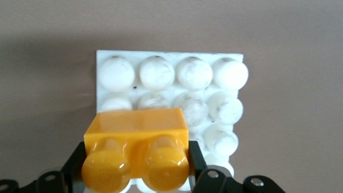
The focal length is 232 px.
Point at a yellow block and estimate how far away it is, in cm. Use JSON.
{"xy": [135, 151], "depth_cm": 13.6}
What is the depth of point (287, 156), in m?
0.25
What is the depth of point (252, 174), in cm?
24.6
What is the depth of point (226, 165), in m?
0.21
